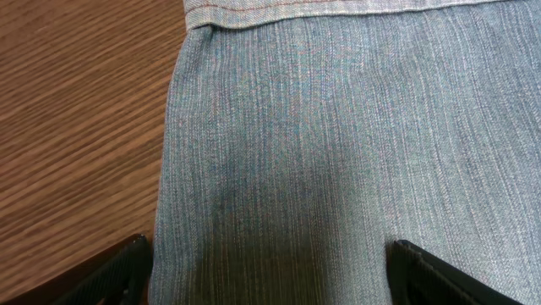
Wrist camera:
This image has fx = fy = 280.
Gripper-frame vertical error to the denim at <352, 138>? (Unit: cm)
Up by 2.8 centimetres.
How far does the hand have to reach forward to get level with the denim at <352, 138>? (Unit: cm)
3.3 centimetres.
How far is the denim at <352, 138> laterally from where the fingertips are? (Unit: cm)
Right by 3.4 centimetres.
